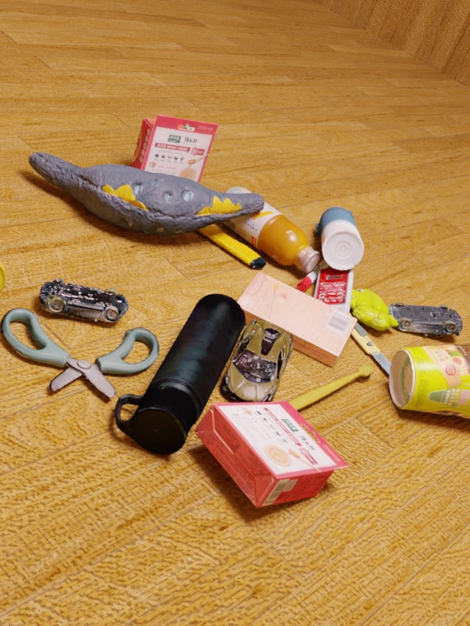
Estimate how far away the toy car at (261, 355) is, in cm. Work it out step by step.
Edge pixels: (271, 323), (242, 401)
Actual span ≈ 10.3 cm
Span in the image = √((271 - 242)² + (401 - 323)²) = 83 px
Focal length ≈ 800 px
Depth = focal length × actual span / span in the image = 800 × 10.3 / 83 = 99.3 cm
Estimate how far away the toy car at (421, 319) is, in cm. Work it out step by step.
Edge pixels: (392, 316), (462, 319)
Actual span ≈ 10.8 cm
Span in the image = √((462 - 392)² + (319 - 316)²) = 70 px
Depth = focal length × actual span / span in the image = 800 × 10.8 / 70 = 123.4 cm
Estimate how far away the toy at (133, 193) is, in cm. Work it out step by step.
Edge pixels: (29, 161), (261, 211)
Actual span ≈ 34.9 cm
Span in the image = √((261 - 29)² + (211 - 161)²) = 237 px
Depth = focal length × actual span / span in the image = 800 × 34.9 / 237 = 117.8 cm
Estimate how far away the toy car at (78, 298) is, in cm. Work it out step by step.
Edge pixels: (39, 292), (127, 311)
Actual span ≈ 10.9 cm
Span in the image = √((127 - 39)² + (311 - 292)²) = 90 px
Depth = focal length × actual span / span in the image = 800 × 10.9 / 90 = 96.9 cm
